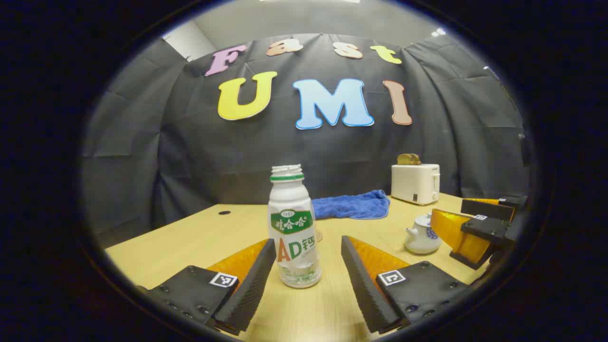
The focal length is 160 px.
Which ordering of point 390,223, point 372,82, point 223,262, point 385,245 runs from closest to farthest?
point 223,262
point 385,245
point 390,223
point 372,82

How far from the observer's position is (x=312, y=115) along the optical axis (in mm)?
590

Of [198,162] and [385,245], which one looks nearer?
[385,245]

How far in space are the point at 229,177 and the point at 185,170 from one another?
11.00 inches

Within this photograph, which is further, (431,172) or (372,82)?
(372,82)

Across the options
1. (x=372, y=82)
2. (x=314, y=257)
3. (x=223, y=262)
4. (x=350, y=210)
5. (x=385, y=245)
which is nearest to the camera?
(x=223, y=262)

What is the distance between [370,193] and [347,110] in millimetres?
404

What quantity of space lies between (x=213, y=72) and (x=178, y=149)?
1.819 ft

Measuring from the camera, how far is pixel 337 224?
0.394 metres

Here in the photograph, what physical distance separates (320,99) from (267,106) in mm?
234

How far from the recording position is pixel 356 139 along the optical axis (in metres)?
0.601

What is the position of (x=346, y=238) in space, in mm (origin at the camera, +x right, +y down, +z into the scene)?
(43, 74, 131)

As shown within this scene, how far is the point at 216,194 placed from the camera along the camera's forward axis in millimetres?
655

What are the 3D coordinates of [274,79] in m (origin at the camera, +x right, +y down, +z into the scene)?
(-0.141, -0.510, 0.584)

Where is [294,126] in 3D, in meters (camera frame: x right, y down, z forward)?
(-0.037, -0.220, 0.602)

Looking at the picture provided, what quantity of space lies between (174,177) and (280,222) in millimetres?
802

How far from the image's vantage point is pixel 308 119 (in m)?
0.591

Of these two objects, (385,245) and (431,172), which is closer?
(385,245)

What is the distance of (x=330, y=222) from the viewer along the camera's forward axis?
0.418 m

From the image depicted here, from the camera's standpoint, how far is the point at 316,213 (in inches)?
17.97

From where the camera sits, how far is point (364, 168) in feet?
2.018

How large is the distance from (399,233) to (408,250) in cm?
8.0

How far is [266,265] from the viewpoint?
10.4 cm
